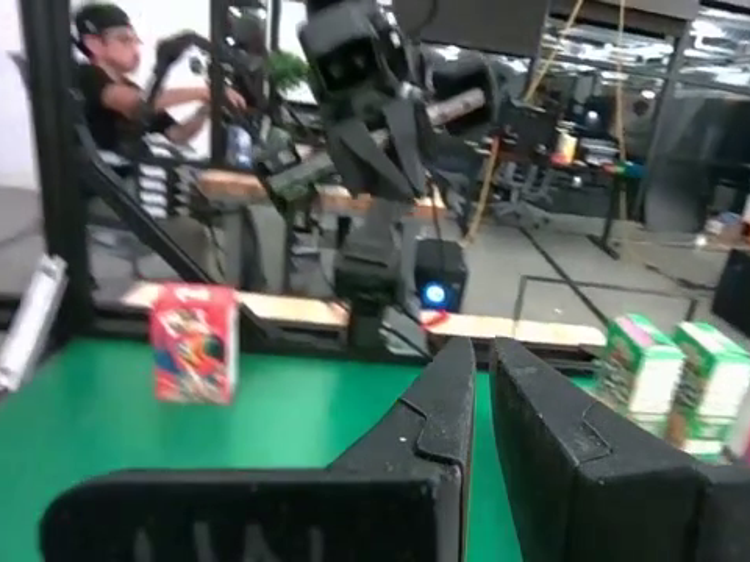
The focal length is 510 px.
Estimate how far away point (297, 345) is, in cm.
66.2
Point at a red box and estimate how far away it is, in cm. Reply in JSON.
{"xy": [192, 311], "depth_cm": 50.6}
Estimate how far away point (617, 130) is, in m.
4.578
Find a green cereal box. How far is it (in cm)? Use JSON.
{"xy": [641, 361], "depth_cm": 44.8}
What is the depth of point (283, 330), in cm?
68.6
